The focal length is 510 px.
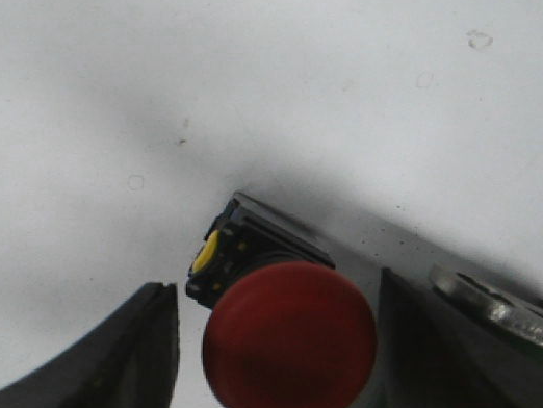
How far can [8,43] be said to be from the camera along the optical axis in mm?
156

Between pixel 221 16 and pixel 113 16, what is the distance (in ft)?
0.11

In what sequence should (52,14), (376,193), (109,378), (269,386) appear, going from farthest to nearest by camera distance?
(376,193) > (52,14) > (269,386) > (109,378)

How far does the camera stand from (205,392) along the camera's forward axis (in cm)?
19.2

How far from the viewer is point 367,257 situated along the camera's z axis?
0.19m

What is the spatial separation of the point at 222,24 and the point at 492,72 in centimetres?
9.7

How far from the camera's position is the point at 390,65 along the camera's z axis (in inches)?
6.89

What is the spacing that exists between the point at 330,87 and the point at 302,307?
0.09m

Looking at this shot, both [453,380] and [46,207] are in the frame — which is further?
[46,207]

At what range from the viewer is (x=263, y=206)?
0.18 m

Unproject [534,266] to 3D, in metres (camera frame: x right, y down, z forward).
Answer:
(0.103, 0.025, 0.201)

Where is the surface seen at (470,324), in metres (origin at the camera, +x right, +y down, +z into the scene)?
(0.039, 0.023, 0.100)

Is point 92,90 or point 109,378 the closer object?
point 109,378

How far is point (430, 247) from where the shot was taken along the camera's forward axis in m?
0.19

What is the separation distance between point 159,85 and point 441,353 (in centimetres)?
11.8

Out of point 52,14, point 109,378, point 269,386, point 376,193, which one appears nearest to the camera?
point 109,378

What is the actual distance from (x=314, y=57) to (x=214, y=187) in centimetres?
5.5

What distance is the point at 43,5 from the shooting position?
0.15 m

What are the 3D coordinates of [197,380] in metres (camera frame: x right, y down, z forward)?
(-0.027, 0.065, 0.190)

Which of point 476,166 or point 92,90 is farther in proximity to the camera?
point 476,166

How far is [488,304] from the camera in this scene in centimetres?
12.1

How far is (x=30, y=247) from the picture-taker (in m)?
0.17

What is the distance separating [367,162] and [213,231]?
6.2cm
